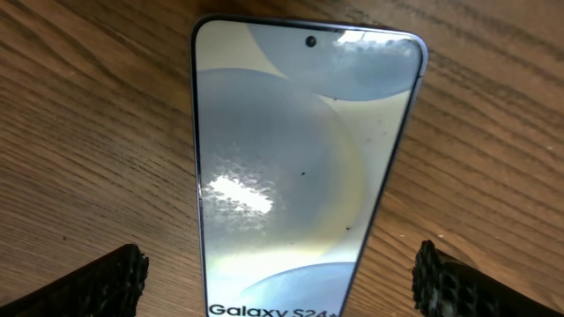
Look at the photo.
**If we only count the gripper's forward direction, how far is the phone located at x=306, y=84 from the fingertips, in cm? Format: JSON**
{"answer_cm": 2.7}

